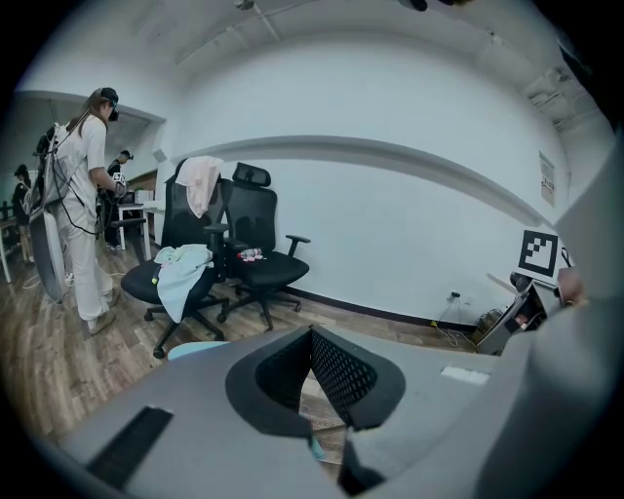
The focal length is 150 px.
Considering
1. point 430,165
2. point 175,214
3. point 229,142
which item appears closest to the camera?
point 175,214

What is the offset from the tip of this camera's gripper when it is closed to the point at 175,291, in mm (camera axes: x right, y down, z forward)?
(-616, 131, 401)

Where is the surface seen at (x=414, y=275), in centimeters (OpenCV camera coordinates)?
(91.7, 21.9, 115.0)

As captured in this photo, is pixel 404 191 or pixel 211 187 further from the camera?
pixel 404 191

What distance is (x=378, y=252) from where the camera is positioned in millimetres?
1200

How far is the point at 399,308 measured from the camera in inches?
49.17

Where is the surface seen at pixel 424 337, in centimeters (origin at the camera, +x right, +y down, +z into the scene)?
(102.6, 79.3, 103.3)

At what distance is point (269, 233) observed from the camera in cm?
128.9

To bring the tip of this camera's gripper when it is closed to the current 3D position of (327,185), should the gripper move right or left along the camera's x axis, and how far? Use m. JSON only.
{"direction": "right", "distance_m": 0.124}

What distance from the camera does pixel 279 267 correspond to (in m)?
1.033

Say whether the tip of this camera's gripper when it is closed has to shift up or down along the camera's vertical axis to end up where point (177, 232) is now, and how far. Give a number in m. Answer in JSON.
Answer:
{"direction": "up", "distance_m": 0.179}

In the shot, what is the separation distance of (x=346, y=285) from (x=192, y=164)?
1.573m

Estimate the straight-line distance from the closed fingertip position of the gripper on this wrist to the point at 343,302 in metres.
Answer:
1.370

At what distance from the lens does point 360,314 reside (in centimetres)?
133.2

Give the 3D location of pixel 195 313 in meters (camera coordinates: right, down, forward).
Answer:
(-0.763, 0.412, 0.780)

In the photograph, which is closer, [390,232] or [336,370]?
[336,370]

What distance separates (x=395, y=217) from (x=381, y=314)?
912 millimetres

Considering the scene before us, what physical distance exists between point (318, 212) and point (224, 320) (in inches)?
45.40

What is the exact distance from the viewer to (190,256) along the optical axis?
70.9cm

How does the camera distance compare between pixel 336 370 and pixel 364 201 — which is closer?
pixel 336 370

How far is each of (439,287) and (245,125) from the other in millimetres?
2443

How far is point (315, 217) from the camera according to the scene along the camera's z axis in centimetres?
128.7

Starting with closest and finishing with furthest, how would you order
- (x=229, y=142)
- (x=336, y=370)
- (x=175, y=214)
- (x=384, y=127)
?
(x=336, y=370) < (x=175, y=214) < (x=384, y=127) < (x=229, y=142)

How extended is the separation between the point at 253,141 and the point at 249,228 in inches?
35.18

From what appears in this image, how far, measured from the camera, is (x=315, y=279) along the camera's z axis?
141.3 centimetres

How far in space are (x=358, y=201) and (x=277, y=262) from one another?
2.696ft

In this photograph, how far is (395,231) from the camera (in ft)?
3.697
